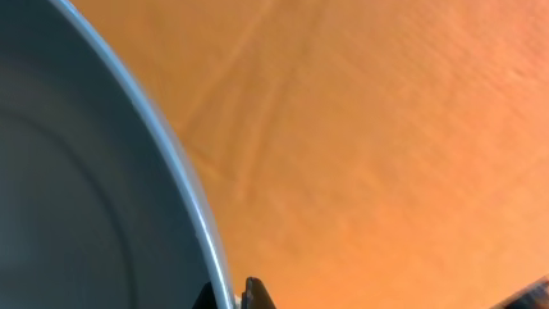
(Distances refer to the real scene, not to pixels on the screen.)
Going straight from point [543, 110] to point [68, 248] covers 16.4 inches.
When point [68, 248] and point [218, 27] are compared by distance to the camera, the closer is point [68, 248].
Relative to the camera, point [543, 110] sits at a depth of 15.8 inches.
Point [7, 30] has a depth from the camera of 4.7 inches.
